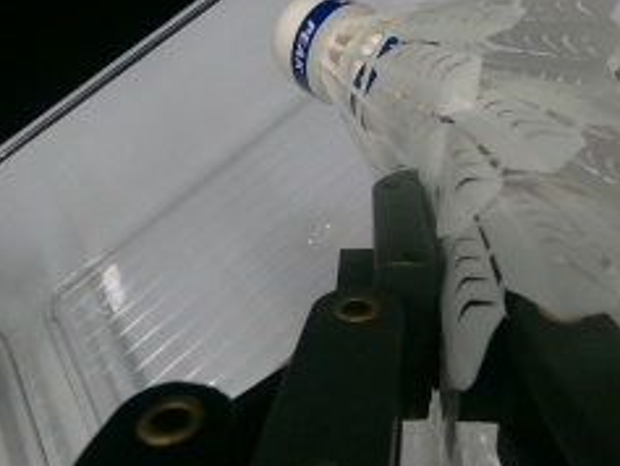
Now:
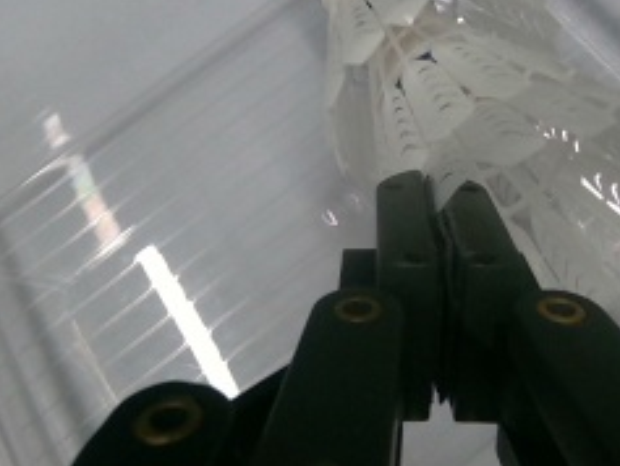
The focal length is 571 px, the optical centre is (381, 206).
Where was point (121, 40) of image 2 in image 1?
[181, 148]
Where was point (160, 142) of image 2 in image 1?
[205, 207]
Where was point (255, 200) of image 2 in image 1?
[266, 235]
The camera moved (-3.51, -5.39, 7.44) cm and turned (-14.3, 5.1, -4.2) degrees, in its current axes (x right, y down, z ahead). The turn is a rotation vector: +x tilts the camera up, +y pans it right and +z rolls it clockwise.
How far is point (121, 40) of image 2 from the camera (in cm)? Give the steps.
In image 1: (181, 148)
Lens distortion: small
Corrected for the turn = (181, 148) rotated by (14.3, -5.1, 4.2) degrees = (118, -27)
Parallax in y = -27 - 40 = -67 px
Pixels from centre = -27 - 206 = -233 px
Depth = (focal length * move down - pixels from centre * move ahead) / parallax = (571 * (-5.39) - (-233) * 7.44) / (-67) = (-3077.69 - (-1733.52)) / (-67) = -1344.17 / (-67) = 20.1 cm
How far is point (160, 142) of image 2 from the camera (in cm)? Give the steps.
In image 1: (205, 207)
Lens distortion: small
Corrected for the turn = (205, 207) rotated by (14.3, -5.1, 4.2) degrees = (146, 43)
Parallax in y = 43 - 142 = -99 px
Pixels from centre = 43 - 206 = -163 px
Depth = (focal length * move down - pixels from centre * move ahead) / parallax = (571 * (-5.39) - (-163) * 7.44) / (-99) = (-3077.69 - (-1212.72)) / (-99) = -1864.97 / (-99) = 18.8 cm
